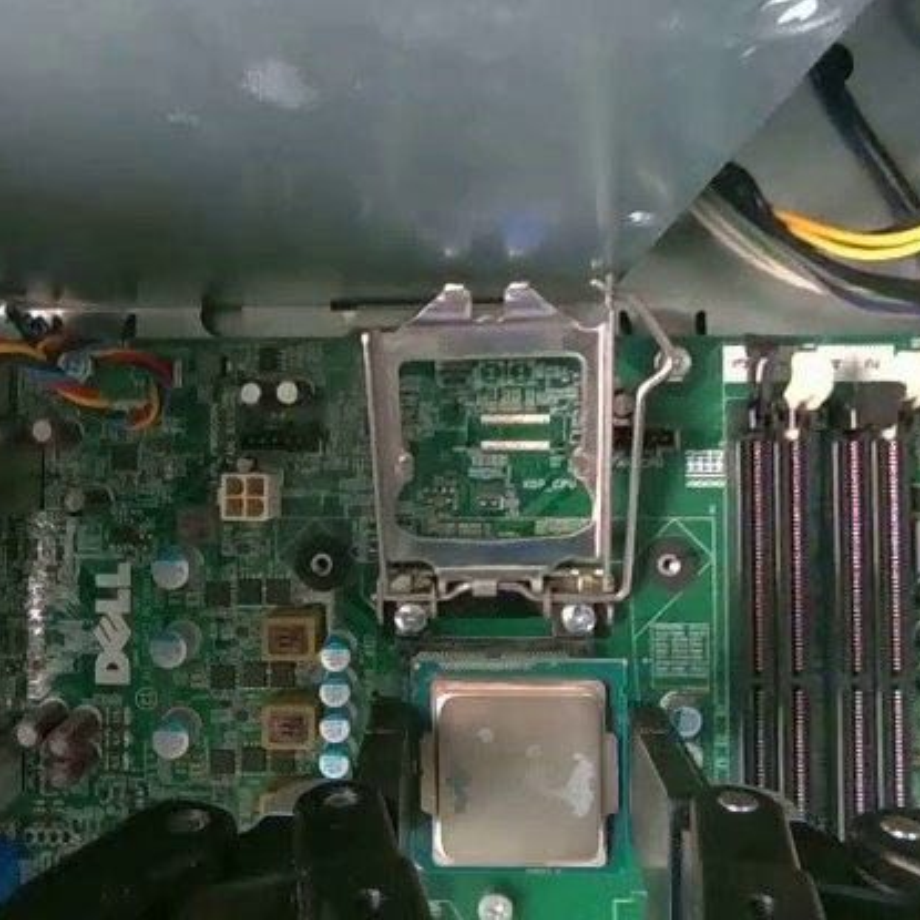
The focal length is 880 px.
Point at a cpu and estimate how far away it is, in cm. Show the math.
Location: (519, 768)
Endpoints: (520, 677), (520, 867)
Size in the image = 867 − 677 = 190 px
Real size ≈ 3.5 cm
Distance = focal length × real size ÷ size in the image = 880 × 3.5 ÷ 190 = 16.2 cm
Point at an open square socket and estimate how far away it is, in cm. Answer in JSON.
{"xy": [486, 444], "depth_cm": 18.9}
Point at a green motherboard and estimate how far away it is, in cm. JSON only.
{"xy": [189, 522], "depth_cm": 18.9}
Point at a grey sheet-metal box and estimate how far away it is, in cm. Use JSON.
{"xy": [300, 76], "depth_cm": 7.5}
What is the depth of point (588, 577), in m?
0.18
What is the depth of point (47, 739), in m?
0.18
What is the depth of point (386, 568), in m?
0.18
